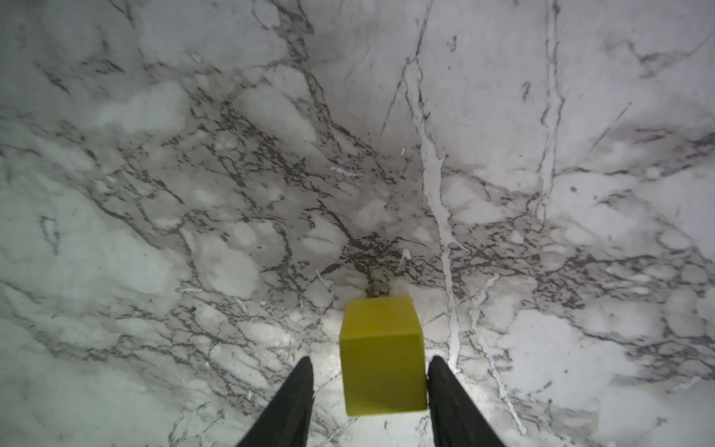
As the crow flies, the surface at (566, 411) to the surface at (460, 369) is 5.7 centimetres.
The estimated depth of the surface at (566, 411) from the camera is 12.2 centimetres.
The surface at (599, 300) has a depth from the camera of 11.4 centimetres.
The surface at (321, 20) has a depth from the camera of 9.8 centimetres.
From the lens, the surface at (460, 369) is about 12.0 centimetres away.
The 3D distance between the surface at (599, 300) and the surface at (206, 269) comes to 18.0 centimetres.
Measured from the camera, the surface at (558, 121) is 10.2 centimetres away.
